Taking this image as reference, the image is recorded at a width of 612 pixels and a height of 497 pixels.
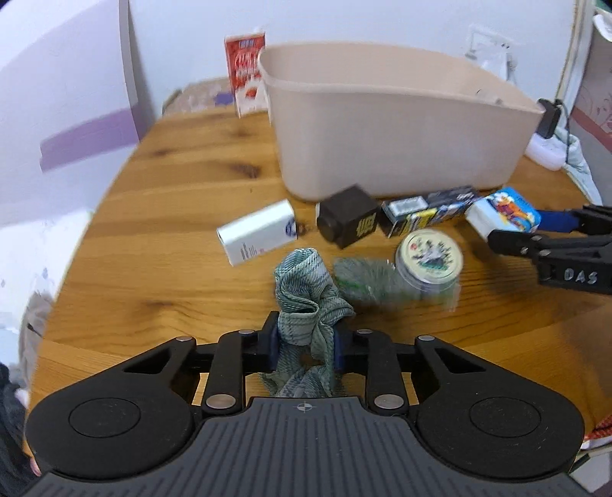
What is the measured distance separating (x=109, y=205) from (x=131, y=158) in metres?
0.104

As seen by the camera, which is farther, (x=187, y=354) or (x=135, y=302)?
(x=135, y=302)

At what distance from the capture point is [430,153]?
0.715ft

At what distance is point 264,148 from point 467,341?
0.982 ft

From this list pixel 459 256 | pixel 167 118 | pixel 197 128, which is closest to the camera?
pixel 459 256

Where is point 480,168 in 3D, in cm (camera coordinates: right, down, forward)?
(17.6, -8.3, 24.1)

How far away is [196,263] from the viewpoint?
0.228 metres

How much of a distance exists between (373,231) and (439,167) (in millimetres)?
87

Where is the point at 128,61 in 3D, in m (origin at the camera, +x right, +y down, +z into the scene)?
(-0.386, -0.413, 0.426)

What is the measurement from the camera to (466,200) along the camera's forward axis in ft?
0.789

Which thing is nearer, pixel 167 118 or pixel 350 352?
pixel 350 352

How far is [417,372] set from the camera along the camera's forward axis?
8.5cm

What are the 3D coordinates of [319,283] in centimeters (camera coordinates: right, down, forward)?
(0.6, 1.5, 13.2)

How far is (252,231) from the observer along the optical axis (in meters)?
0.209

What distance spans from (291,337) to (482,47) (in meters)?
0.635

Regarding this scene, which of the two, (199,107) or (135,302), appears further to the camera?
(199,107)

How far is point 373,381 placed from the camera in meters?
0.070

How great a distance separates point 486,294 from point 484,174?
131 millimetres

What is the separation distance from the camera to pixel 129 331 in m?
0.188

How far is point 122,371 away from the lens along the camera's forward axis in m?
0.065

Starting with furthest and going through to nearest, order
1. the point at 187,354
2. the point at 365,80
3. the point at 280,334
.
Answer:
the point at 365,80, the point at 280,334, the point at 187,354

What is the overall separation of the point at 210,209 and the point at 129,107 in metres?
0.449

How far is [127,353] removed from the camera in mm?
176
